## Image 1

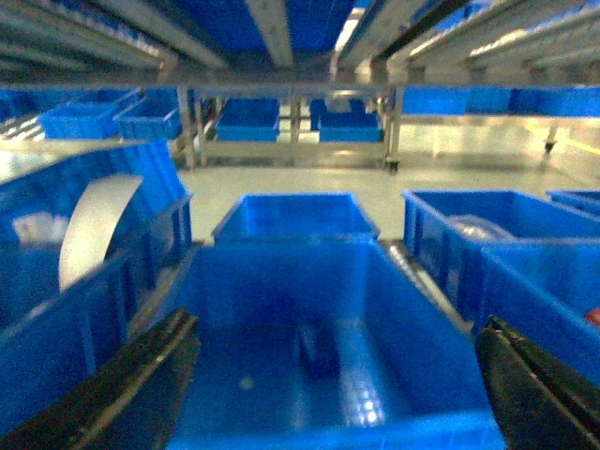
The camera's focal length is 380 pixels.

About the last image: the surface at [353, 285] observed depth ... 68 cm
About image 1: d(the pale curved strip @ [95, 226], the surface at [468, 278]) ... 62 cm
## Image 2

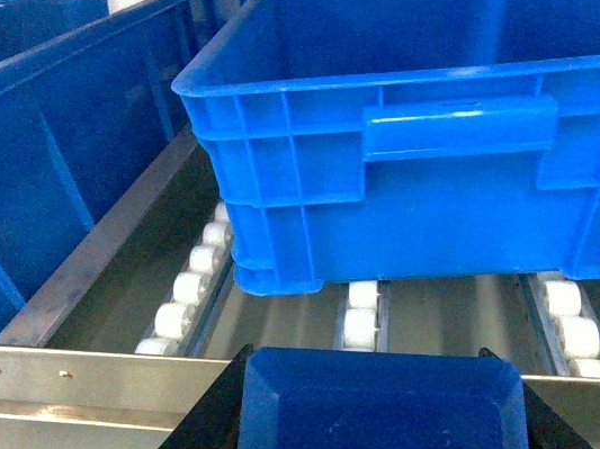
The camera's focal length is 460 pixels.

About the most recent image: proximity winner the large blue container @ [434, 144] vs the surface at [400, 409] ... the surface at [400, 409]
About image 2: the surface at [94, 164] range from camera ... 44 cm
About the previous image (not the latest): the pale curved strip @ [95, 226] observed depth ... 57 cm
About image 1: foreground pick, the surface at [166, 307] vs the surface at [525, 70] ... the surface at [166, 307]
